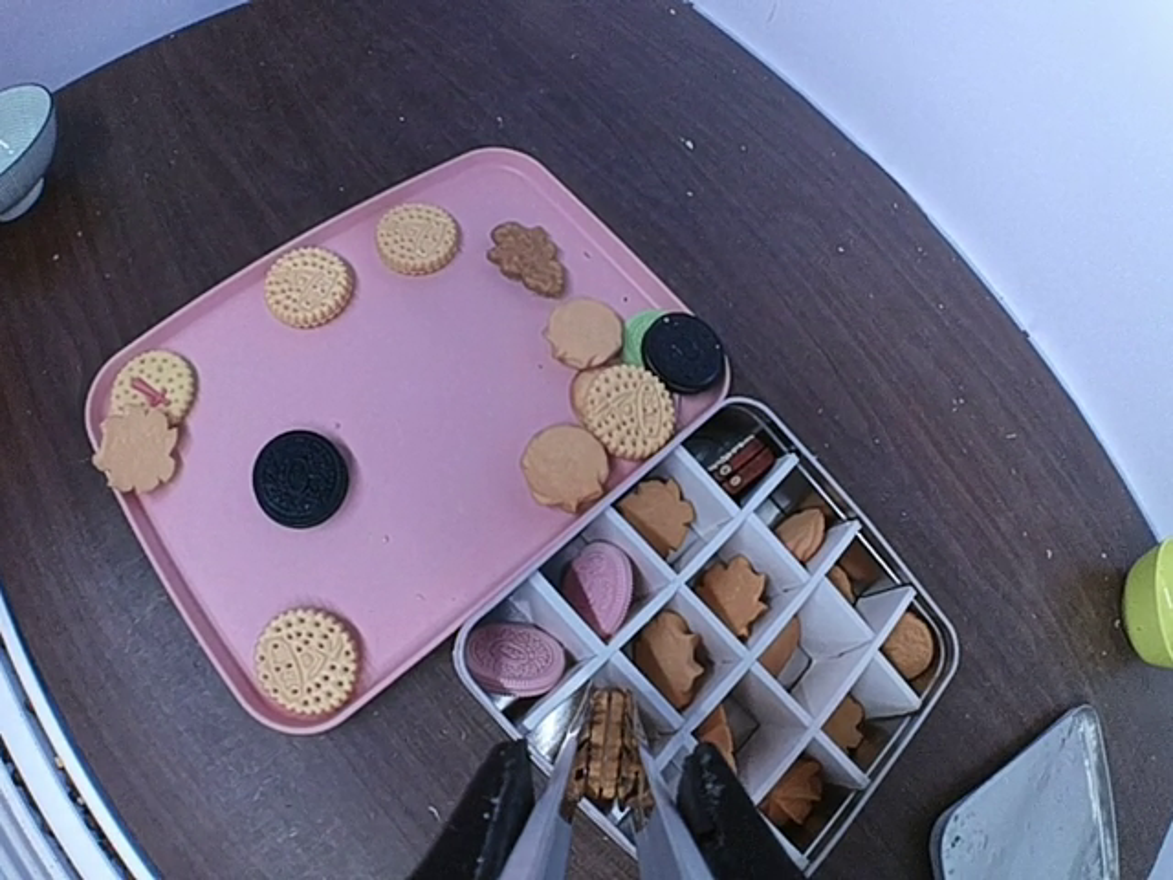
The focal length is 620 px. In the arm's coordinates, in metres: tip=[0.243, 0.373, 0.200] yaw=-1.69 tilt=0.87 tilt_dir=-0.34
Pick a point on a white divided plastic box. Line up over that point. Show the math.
White divided plastic box: pixel (779, 714)
Spot straight below the gripper: (514, 729)
Gap right in the image ~ 0.116 m
Gap up in the image ~ 0.001 m
Image right, in the arm's axes = (cos(yaw), sin(yaw)) = (cos(-1.69), sin(-1.69)) = (-0.119, -0.993)
Image up, in the arm's axes = (-sin(yaw), cos(yaw)) = (0.993, -0.119)
Move = gap right * image right + gap up * image up = 0.116 * (-0.119, -0.993) + 0.001 * (0.993, -0.119) = (-0.013, -0.115) m
Goal = tip + move = (0.243, 0.373) + (-0.013, -0.115) = (0.230, 0.258) m
Distance to move = sqrt((-0.013)**2 + (-0.115)**2) = 0.116 m
Lined up already (within 0.02 m)? 0.116 >= 0.02, so no
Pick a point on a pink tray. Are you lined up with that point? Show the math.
Pink tray: pixel (433, 380)
Spot straight below the gripper: (514, 729)
Gap right in the image ~ -0.043 m
Gap up in the image ~ 0.165 m
Image right, in the arm's axes = (cos(yaw), sin(yaw)) = (cos(-1.69), sin(-1.69)) = (-0.119, -0.993)
Image up, in the arm's axes = (-sin(yaw), cos(yaw)) = (0.993, -0.119)
Move = gap right * image right + gap up * image up = -0.043 * (-0.119, -0.993) + 0.165 * (0.993, -0.119) = (0.169, 0.023) m
Goal = tip + move = (0.243, 0.373) + (0.169, 0.023) = (0.412, 0.396) m
Distance to move = sqrt(0.169**2 + 0.023**2) = 0.171 m
Lined up (within 0.02 m)? 0.171 >= 0.02, so no
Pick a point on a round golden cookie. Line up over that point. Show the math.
Round golden cookie: pixel (306, 651)
Spot straight below the gripper: (514, 729)
Gap right in the image ~ -0.089 m
Gap up in the image ~ 0.026 m
Image right, in the arm's axes = (cos(yaw), sin(yaw)) = (cos(-1.69), sin(-1.69)) = (-0.119, -0.993)
Image up, in the arm's axes = (-sin(yaw), cos(yaw)) = (0.993, -0.119)
Move = gap right * image right + gap up * image up = -0.089 * (-0.119, -0.993) + 0.026 * (0.993, -0.119) = (0.036, 0.085) m
Goal = tip + move = (0.243, 0.373) + (0.036, 0.085) = (0.279, 0.458) m
Distance to move = sqrt(0.036**2 + 0.085**2) = 0.092 m
Lined up already (within 0.02 m)? 0.092 >= 0.02, so no
